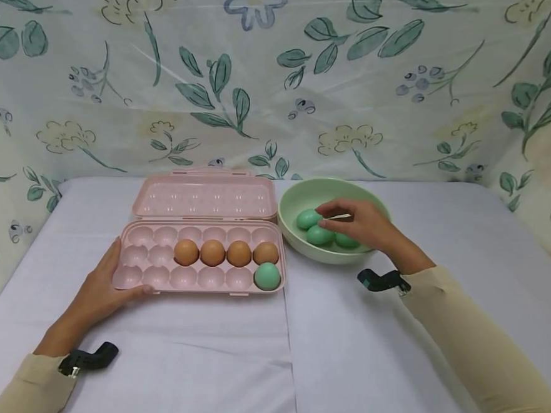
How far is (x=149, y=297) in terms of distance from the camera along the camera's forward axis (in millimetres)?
466

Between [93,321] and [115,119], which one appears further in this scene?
[115,119]

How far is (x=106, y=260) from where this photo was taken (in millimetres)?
460

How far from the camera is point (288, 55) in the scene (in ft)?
1.675

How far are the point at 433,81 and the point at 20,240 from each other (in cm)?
83.6

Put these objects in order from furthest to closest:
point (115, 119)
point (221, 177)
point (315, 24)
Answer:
1. point (221, 177)
2. point (115, 119)
3. point (315, 24)

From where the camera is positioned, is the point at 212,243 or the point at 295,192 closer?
the point at 212,243

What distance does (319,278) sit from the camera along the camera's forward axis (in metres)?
0.557

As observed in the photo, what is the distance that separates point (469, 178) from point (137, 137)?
80.6 centimetres

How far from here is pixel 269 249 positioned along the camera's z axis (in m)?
0.530

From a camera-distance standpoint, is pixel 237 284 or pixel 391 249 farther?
pixel 237 284

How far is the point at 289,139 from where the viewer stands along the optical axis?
668 millimetres

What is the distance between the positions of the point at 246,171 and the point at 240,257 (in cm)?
27.0

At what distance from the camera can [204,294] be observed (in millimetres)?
484

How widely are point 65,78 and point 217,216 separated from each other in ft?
1.320

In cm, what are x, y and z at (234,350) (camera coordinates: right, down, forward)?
(-6.2, 23.9, 44.2)

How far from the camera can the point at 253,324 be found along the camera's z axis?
0.474 m

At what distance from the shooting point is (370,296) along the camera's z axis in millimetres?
542

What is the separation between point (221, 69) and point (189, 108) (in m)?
0.104

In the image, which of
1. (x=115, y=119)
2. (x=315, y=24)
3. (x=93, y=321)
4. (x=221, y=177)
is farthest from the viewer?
(x=221, y=177)

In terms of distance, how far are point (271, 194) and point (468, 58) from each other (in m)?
0.431

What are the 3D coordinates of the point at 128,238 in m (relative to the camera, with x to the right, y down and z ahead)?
(-0.282, 0.069, 0.529)

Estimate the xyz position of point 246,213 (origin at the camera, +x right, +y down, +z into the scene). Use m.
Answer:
(-0.061, 0.016, 0.607)
